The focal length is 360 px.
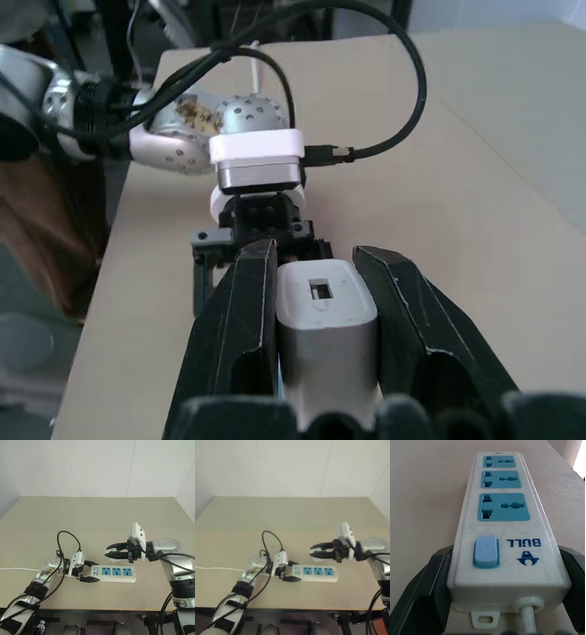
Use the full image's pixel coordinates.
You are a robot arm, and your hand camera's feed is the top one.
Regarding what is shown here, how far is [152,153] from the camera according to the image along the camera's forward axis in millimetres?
271

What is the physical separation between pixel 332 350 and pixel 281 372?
1.3cm

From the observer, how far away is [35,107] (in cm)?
25.7

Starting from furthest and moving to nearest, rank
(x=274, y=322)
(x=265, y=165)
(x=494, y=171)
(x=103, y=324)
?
(x=494, y=171) → (x=103, y=324) → (x=265, y=165) → (x=274, y=322)

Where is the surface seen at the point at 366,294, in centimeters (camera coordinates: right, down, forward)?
(1.8, 1.7, 8.3)

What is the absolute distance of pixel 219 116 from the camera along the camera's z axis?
275 mm

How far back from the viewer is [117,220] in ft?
1.112

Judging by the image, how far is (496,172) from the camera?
38.4 centimetres

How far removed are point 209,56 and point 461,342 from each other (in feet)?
0.613

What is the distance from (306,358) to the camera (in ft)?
0.244

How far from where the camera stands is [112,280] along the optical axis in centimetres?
28.6

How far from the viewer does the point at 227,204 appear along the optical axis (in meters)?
0.246

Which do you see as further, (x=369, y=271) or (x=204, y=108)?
(x=204, y=108)

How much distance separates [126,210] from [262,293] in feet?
1.049

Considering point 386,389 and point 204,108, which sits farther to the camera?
point 204,108

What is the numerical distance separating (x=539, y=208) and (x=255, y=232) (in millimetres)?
283

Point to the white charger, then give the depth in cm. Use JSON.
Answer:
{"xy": [323, 312], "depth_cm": 7.7}

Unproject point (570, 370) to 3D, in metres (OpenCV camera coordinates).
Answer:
(0.175, 0.094, 0.222)
